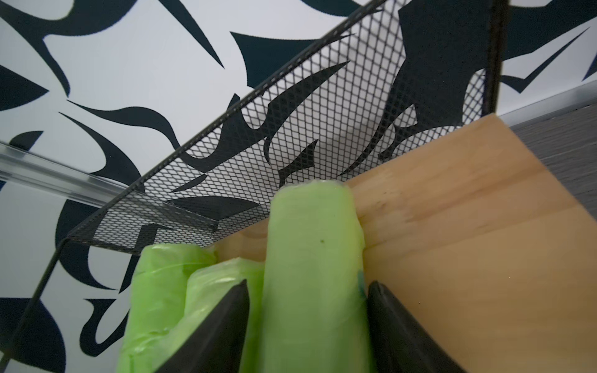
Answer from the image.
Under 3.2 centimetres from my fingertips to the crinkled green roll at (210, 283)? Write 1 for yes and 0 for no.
0

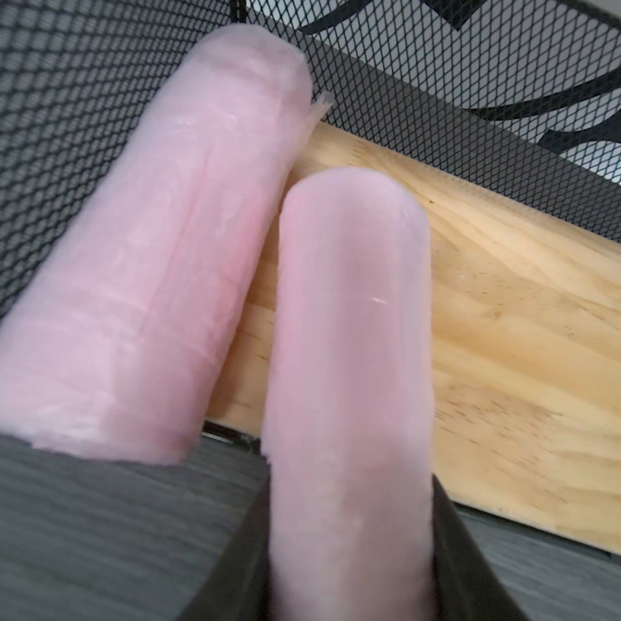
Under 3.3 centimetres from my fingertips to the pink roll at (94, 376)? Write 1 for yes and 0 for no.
0

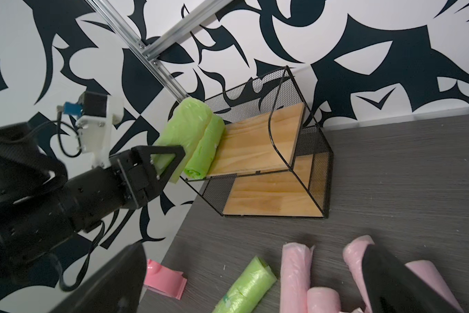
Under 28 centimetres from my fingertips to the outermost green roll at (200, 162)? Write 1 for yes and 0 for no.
0

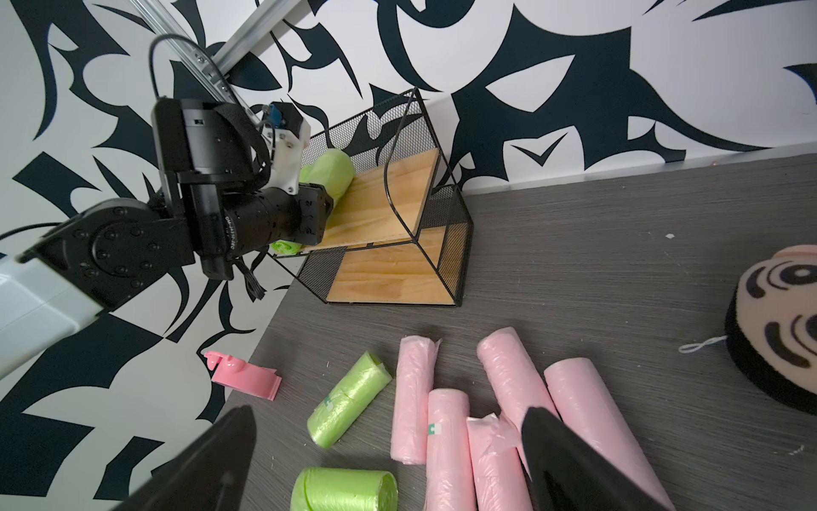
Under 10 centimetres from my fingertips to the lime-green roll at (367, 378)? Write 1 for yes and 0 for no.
0

